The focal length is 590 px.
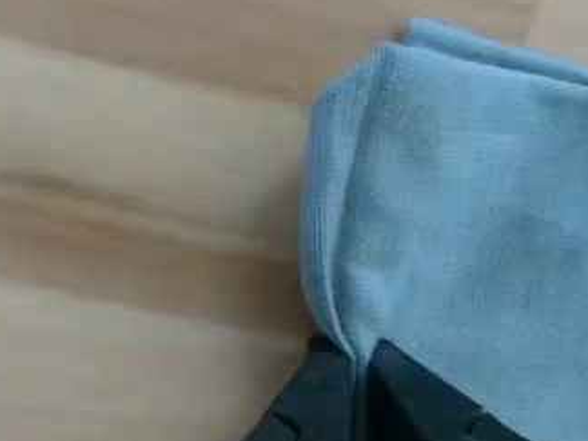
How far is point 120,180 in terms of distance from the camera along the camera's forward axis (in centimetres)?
11.2

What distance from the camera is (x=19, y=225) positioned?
4.43 inches

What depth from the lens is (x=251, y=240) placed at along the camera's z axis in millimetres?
119

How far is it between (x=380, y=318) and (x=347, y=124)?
40 mm

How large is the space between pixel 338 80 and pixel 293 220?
28 mm

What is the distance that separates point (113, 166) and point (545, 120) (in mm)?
82

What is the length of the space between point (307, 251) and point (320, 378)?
33 millimetres

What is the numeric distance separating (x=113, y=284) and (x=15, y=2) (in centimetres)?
5.3

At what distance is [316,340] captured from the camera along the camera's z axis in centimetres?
10.5

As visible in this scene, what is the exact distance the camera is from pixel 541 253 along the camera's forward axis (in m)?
0.122

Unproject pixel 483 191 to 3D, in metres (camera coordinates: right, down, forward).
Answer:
(0.038, -0.006, 0.116)

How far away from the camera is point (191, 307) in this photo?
0.398 ft

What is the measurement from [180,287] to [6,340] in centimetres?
3.7

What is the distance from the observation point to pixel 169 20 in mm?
106

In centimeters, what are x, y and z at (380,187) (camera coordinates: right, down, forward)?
(1.6, -0.6, 11.2)

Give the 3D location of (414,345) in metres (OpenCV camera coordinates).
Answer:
(0.026, 0.027, 0.124)

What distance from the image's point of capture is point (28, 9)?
0.102m

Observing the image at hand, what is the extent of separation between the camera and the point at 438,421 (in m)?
0.070
